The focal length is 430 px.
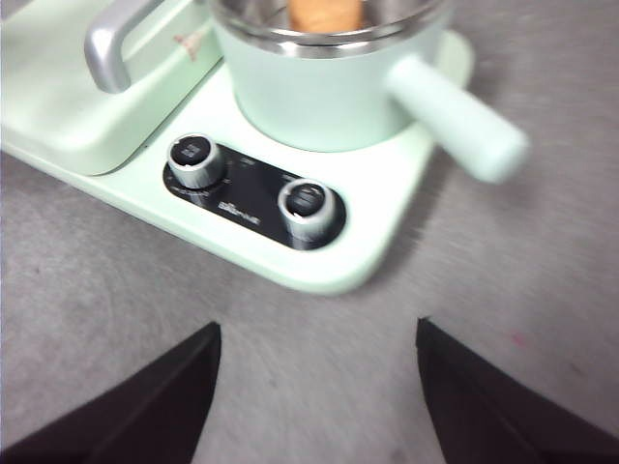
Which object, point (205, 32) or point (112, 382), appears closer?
point (112, 382)

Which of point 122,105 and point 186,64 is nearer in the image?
point 122,105

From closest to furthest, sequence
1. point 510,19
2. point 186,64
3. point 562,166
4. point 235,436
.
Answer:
1. point 235,436
2. point 186,64
3. point 562,166
4. point 510,19

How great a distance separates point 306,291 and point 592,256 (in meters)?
0.210

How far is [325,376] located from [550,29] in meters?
0.411

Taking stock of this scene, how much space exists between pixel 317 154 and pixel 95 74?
0.156 meters

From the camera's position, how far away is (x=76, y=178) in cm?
30.8

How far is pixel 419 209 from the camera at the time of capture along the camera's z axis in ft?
1.129

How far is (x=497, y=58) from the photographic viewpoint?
0.426 meters

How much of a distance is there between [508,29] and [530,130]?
13.8 cm

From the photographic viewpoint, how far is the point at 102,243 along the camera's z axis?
1.129ft

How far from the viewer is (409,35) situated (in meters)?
0.243

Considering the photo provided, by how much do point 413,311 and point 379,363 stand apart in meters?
0.044

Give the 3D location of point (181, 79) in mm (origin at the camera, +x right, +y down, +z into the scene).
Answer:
(-102, -113, 328)

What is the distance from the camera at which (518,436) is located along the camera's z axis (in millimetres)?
70

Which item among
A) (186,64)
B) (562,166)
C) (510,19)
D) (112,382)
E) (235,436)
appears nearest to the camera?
(235,436)

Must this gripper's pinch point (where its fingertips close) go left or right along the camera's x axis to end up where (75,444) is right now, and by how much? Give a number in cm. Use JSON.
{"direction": "left", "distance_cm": 3.9}

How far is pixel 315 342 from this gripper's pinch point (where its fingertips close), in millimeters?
177

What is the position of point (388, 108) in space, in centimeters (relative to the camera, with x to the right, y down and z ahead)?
(4.6, -7.8, 28.0)

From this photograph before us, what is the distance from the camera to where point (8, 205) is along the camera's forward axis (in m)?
0.369

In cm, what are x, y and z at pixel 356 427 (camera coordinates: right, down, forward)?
(2.4, 12.0, 26.6)

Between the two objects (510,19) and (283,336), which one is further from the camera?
(510,19)

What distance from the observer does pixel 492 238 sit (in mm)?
327

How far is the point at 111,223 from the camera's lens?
0.353 m

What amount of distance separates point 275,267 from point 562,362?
0.629 feet

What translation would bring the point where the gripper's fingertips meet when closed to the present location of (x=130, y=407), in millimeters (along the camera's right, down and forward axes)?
(-35, 2, -45)

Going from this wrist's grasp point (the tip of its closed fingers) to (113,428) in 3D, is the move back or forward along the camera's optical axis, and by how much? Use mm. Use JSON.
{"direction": "back", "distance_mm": 51}
